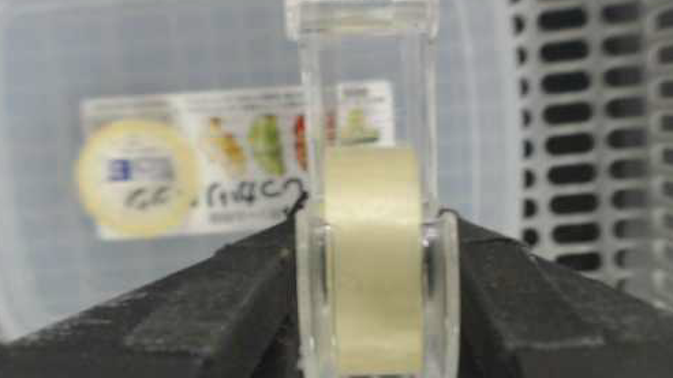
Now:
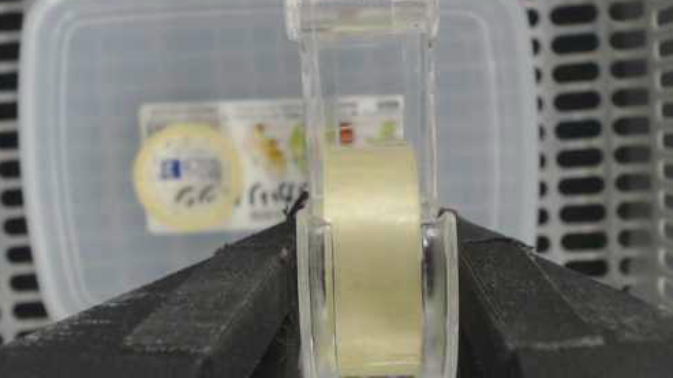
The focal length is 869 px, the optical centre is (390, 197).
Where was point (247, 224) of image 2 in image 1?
[207, 227]
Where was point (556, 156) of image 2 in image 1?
[544, 142]
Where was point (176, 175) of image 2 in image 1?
[126, 176]
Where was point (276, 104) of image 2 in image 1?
[232, 95]
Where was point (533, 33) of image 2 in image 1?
[515, 9]
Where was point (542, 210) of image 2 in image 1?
[529, 202]
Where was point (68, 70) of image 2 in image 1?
[3, 63]
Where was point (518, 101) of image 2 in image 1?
[499, 85]
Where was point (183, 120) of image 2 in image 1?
[130, 116]
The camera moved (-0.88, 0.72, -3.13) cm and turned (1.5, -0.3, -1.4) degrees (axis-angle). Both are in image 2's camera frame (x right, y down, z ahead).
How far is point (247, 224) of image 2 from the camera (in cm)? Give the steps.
Same point in image 1: (207, 227)
Lens distortion: small
Without the rotation = (207, 227) rotated by (-1.5, 0.3, 1.4) degrees = (211, 245)
Parallax in x = 211 − 247 = -36 px
Pixels from centre = 211 − 390 = -179 px
Depth = (focal length × move right − pixels from centre × move ahead) / parallax = (869 × (-0.88) − (-179) × (-3.13)) / (-36) = (-764.72 − 560.27) / (-36) = -1324.99 / (-36) = 36.8 cm
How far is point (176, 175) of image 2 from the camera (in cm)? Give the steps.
Same point in image 1: (126, 176)
Lens distortion: small
Without the rotation = (126, 176) rotated by (-1.5, 0.3, 1.4) degrees = (131, 192)
Parallax in x = 131 − 176 = -45 px
Pixels from centre = 131 − 390 = -259 px
Depth = (focal length × move right − pixels from centre × move ahead) / parallax = (869 × (-0.88) − (-259) × (-3.13)) / (-45) = (-764.72 − 810.67) / (-45) = -1575.39 / (-45) = 35.0 cm
